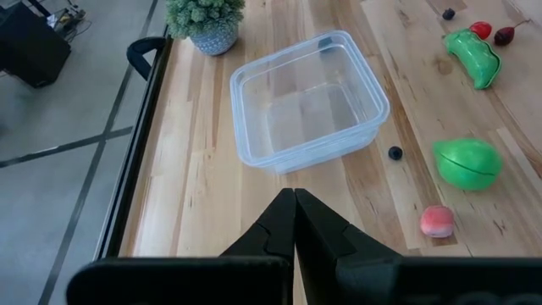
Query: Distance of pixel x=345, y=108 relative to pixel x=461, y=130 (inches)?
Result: approx. 5.3 in
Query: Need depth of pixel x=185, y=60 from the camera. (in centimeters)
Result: approx. 56.7 cm
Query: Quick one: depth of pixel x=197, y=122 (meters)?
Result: approx. 0.453 m
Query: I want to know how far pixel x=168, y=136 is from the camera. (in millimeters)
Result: approx. 457 mm
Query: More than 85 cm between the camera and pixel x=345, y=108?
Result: no
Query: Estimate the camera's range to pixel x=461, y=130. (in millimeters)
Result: approx. 299 mm
